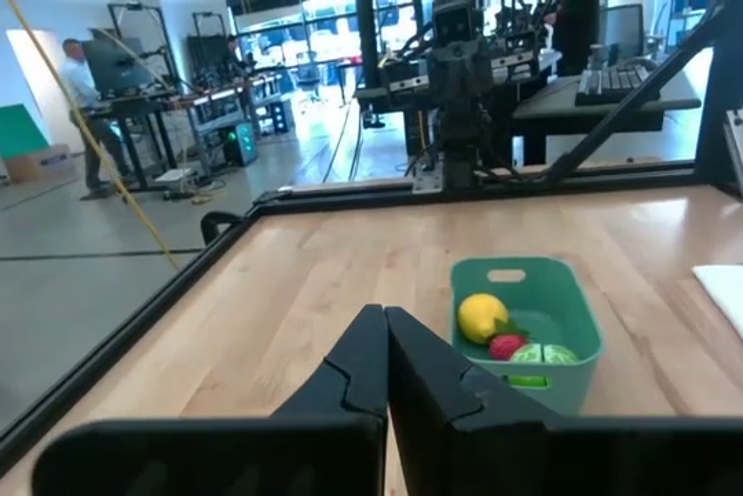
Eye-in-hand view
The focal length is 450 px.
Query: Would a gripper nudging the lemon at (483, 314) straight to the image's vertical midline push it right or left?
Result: left
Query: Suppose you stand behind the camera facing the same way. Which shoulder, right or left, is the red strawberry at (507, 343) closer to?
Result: right
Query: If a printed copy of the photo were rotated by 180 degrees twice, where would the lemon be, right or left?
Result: right
